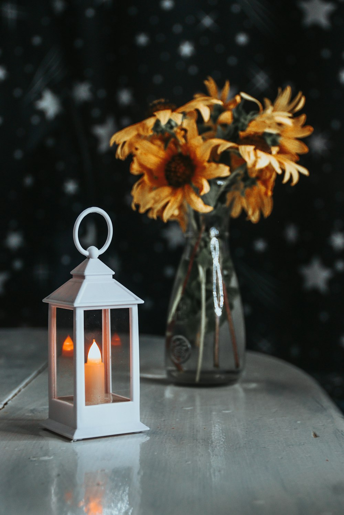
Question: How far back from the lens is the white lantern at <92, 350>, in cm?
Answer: About 73.7cm.

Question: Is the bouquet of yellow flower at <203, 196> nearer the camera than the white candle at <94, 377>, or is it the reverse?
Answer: The closer one is the white candle.

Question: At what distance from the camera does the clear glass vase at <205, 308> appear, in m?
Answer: It's about 0.894m away.

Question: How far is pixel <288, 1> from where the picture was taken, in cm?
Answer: That's 134.0cm.

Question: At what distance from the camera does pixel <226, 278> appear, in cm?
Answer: Maybe 91.1cm.

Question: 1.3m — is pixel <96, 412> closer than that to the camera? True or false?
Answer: True

